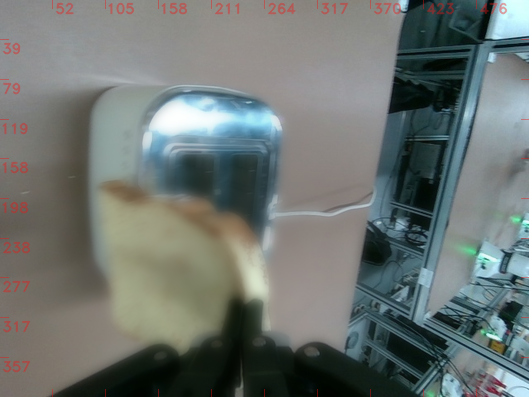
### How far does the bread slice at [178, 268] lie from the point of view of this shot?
Around 0.176 meters.

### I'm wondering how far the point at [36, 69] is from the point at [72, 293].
Around 0.272 meters.

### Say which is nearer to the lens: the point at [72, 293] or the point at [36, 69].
The point at [36, 69].

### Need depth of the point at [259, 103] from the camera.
Around 0.309 meters.

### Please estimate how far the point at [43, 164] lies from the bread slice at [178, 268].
Around 0.281 meters.

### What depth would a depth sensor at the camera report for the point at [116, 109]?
Around 0.293 meters.

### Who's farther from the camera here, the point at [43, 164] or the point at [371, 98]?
The point at [371, 98].

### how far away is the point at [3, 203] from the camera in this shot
Around 0.342 meters.

